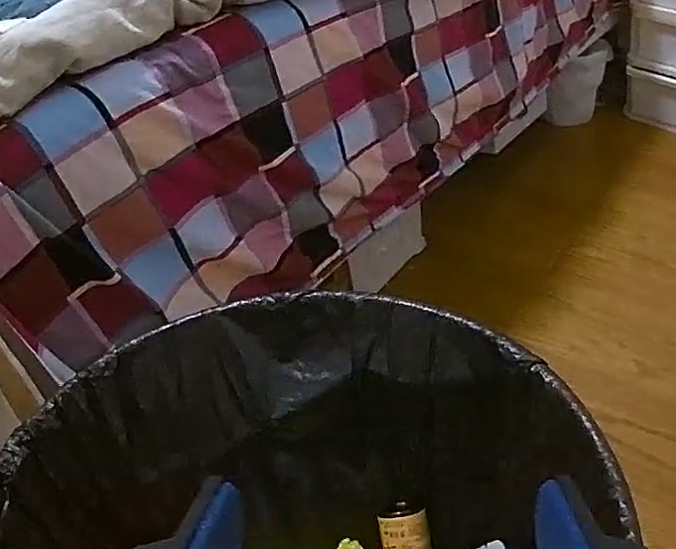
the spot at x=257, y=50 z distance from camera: 61.6 cm
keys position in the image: No keys visible
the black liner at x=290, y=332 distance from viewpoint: 29.6 cm
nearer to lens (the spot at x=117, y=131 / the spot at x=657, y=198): The spot at x=117, y=131
